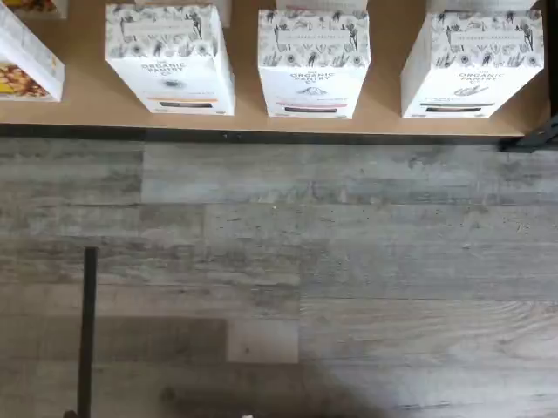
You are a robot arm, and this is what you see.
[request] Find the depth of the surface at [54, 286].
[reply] approximately 79.9 centimetres
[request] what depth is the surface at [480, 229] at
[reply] approximately 79.1 centimetres
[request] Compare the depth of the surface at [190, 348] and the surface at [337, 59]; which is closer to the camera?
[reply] the surface at [337, 59]
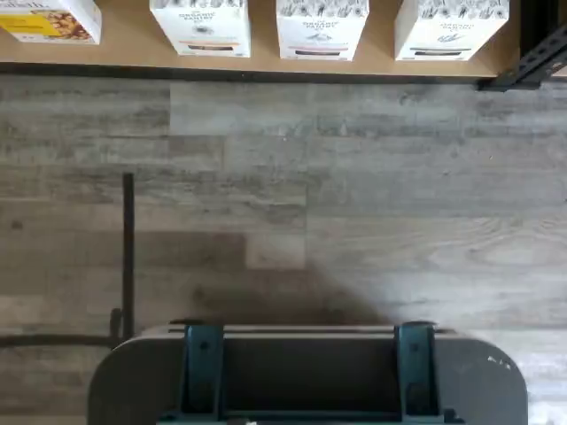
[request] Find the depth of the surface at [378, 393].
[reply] approximately 61.0 centimetres
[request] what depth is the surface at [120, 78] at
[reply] approximately 96.0 centimetres
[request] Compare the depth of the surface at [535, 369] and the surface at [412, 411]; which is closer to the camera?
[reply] the surface at [412, 411]
